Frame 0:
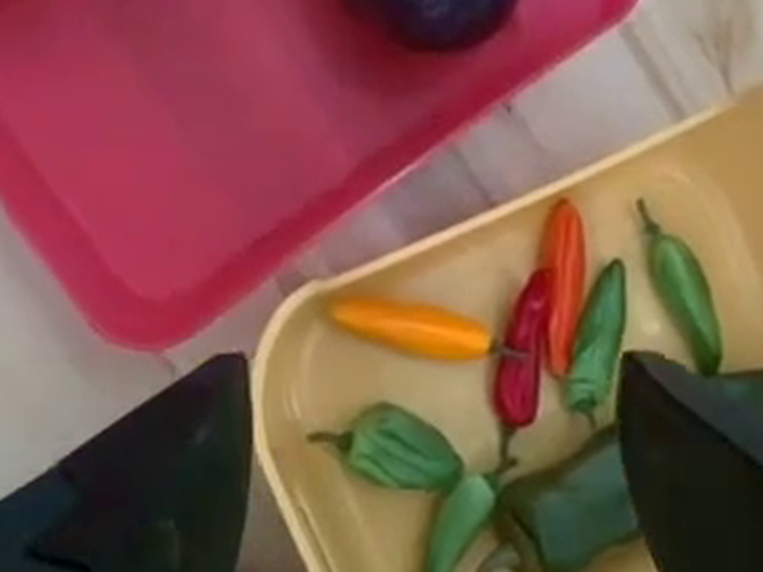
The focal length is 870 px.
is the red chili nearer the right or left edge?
Right
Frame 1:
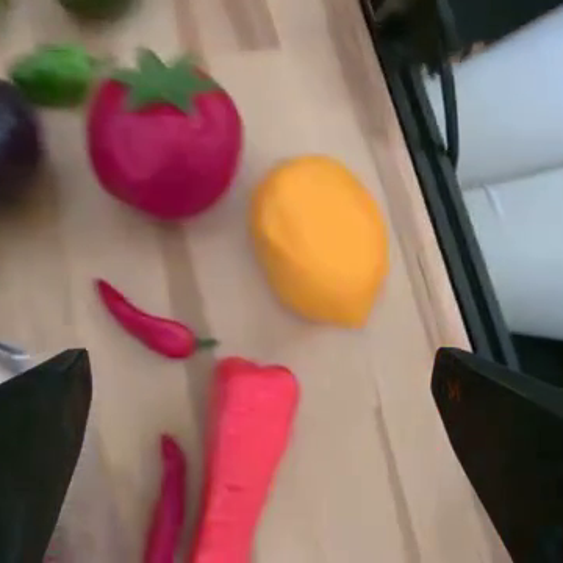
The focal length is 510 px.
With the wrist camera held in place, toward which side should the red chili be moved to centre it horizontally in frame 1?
Right
